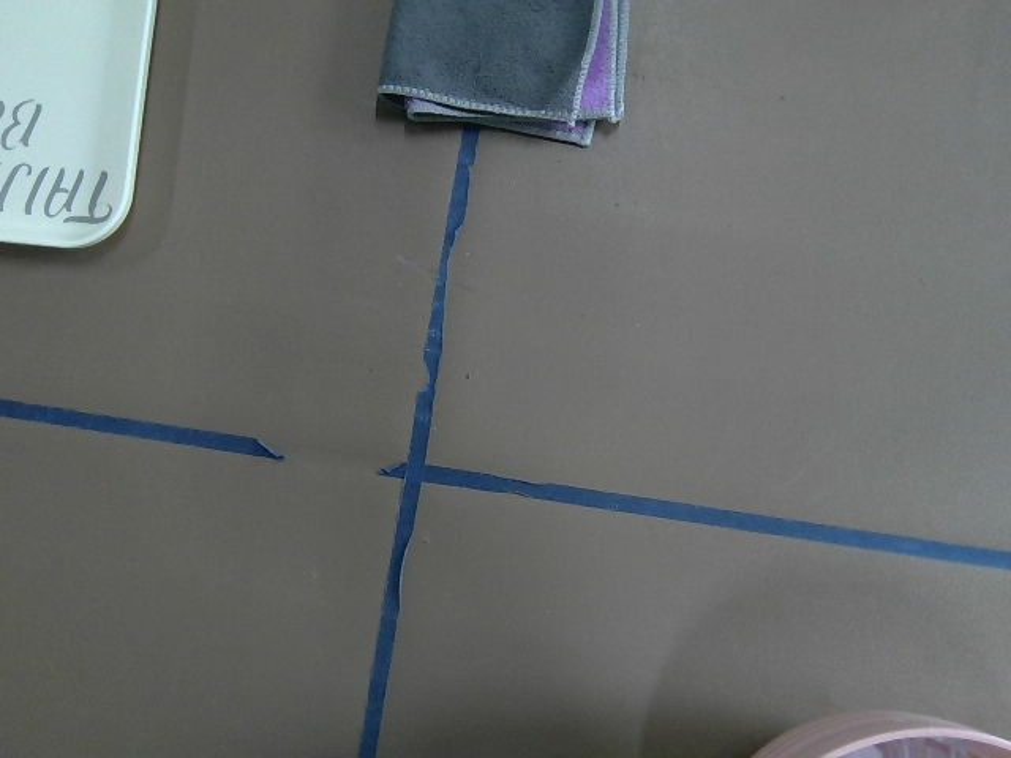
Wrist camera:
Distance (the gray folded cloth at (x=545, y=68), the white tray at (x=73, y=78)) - 274 millimetres.
